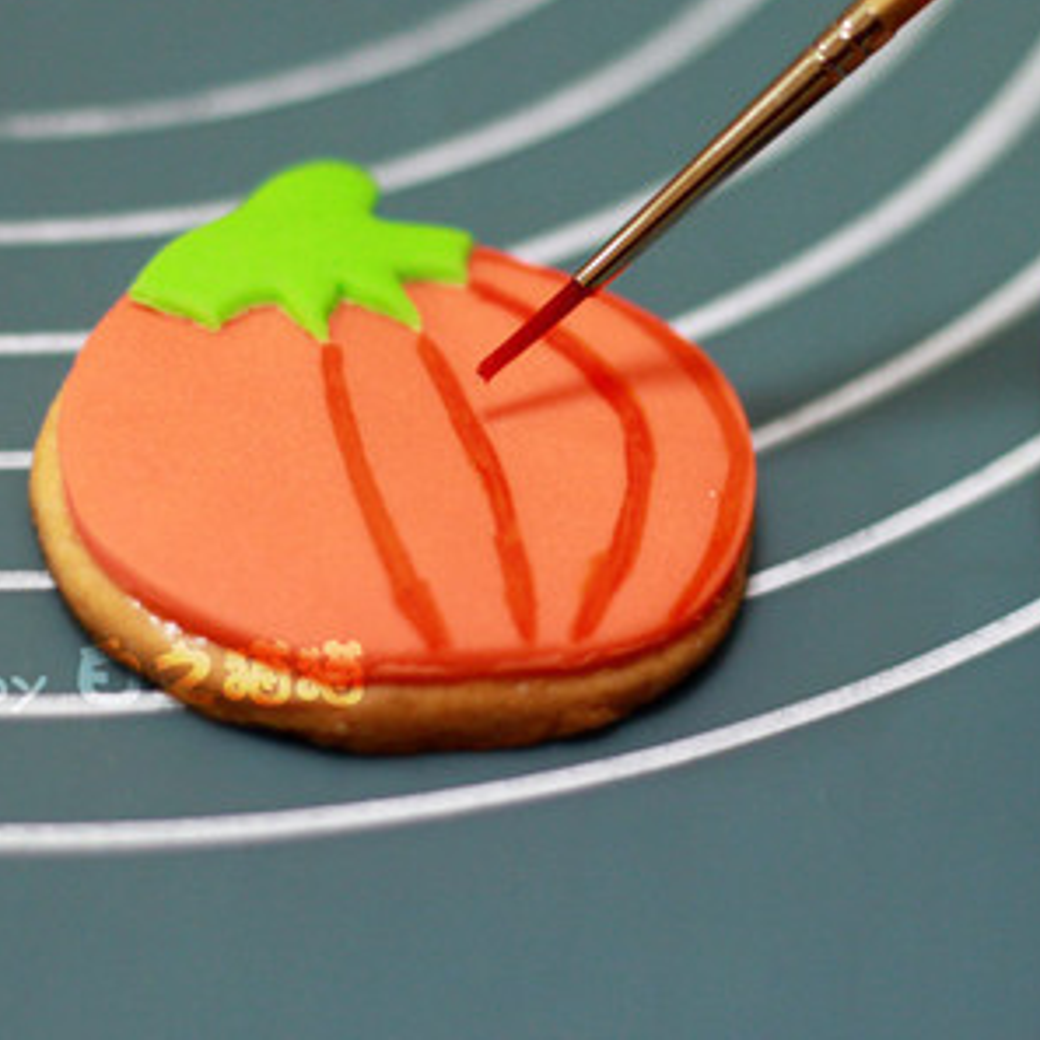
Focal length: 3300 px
What does the cookie at (390,484) measure across, in centimetres? 6.1 cm
How long is the green fondant stem, as best you can tell, in centimetres? 3.1 cm
